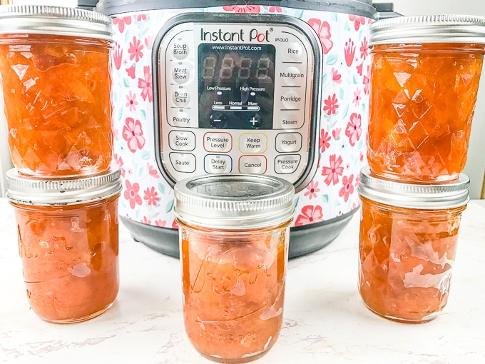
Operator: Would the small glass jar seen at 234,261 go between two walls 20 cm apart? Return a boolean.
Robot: true
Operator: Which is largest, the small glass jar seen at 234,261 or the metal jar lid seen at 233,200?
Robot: small glass jar
